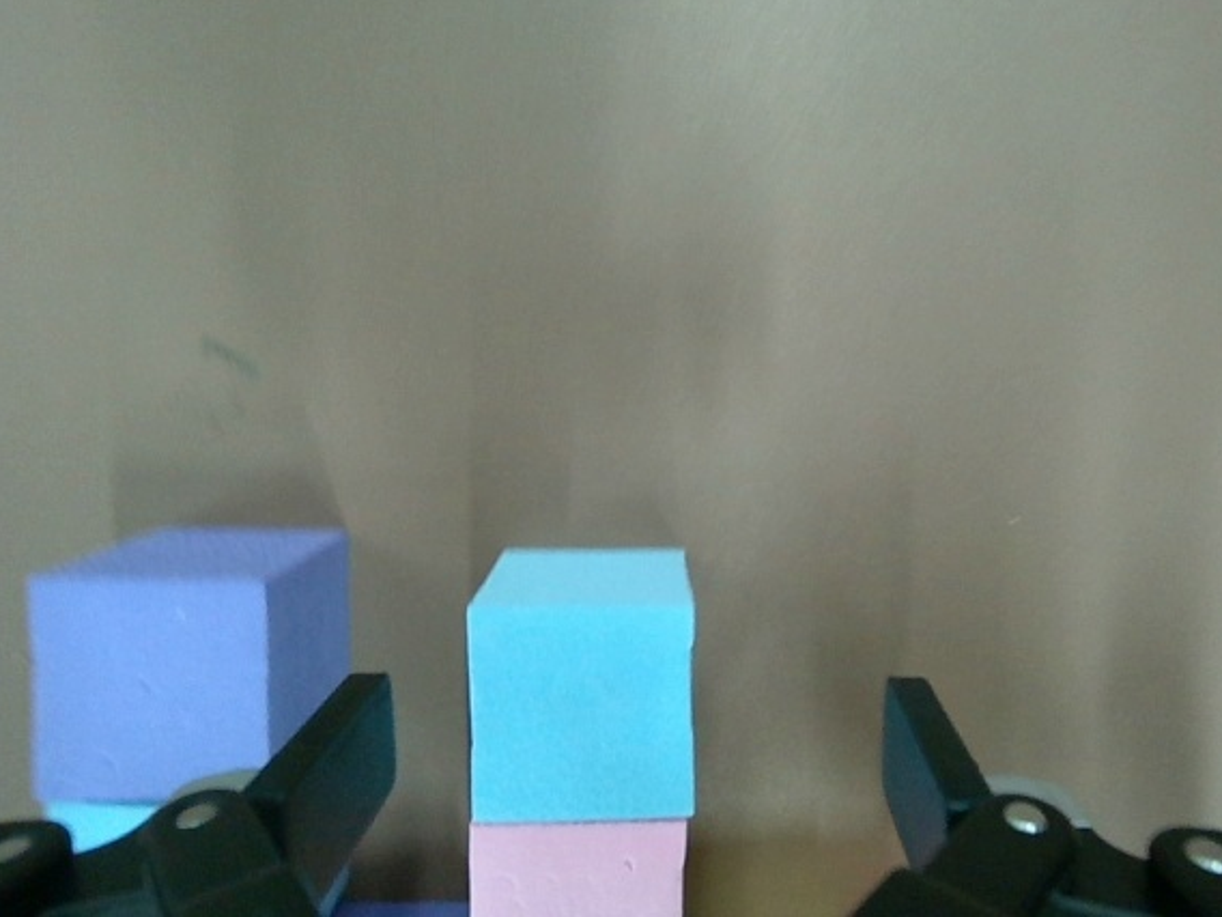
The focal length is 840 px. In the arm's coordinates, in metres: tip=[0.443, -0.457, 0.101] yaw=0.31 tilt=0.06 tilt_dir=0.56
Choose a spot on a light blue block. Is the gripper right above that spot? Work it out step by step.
Light blue block: pixel (581, 636)
Where the gripper would land: (638, 637)
Offset right in the picture ≈ -0.015 m
Offset up in the picture ≈ 0.002 m
Picture right, in the arm's axes = (cos(yaw), sin(yaw)) = (cos(0.31), sin(0.31)) = (0.952, 0.305)
Picture up, in the arm's axes = (-sin(yaw), cos(yaw)) = (-0.305, 0.952)
Move = offset right × picture right + offset up × picture up = -0.015 × (0.952, 0.305) + 0.002 × (-0.305, 0.952) = (-0.015, -0.003) m
Target = tip + move = (0.443, -0.457) + (-0.015, -0.003) = (0.428, -0.460) m
Length of the move = √((-0.015)² + (-0.003)²) = 0.015 m
Lined up (within 0.02 m)? 0.015 < 0.02, so yes
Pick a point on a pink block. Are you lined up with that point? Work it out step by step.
Pink block: pixel (528, 868)
Where the gripper would land: (638, 637)
Offset right in the picture ≈ -0.032 m
Offset up in the picture ≈ -0.062 m
Picture right, in the arm's axes = (cos(yaw), sin(yaw)) = (cos(0.31), sin(0.31)) = (0.952, 0.305)
Picture up, in the arm's axes = (-sin(yaw), cos(yaw)) = (-0.305, 0.952)
Move = offset right × picture right + offset up × picture up = -0.032 × (0.952, 0.305) + (-0.062) × (-0.305, 0.952) = (-0.012, -0.069) m
Target = tip + move = (0.443, -0.457) + (-0.012, -0.069) = (0.431, -0.526) m
Length of the move = √((-0.012)² + (-0.069)²) = 0.070 m
Lined up (within 0.02 m)? 0.070 ≥ 0.02, so no
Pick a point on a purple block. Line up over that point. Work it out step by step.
Purple block: pixel (183, 642)
Where the gripper would land: (638, 637)
Offset right in the picture ≈ -0.116 m
Offset up in the picture ≈ 0.002 m
Picture right, in the arm's axes = (cos(yaw), sin(yaw)) = (cos(0.31), sin(0.31)) = (0.952, 0.305)
Picture up, in the arm's axes = (-sin(yaw), cos(yaw)) = (-0.305, 0.952)
Move = offset right × picture right + offset up × picture up = -0.116 × (0.952, 0.305) + 0.002 × (-0.305, 0.952) = (-0.111, -0.033) m
Target = tip + move = (0.443, -0.457) + (-0.111, -0.033) = (0.332, -0.490) m
Length of the move = √((-0.111)² + (-0.033)²) = 0.116 m
Lined up before the move (within 0.02 m)? 0.116 ≥ 0.02, so no
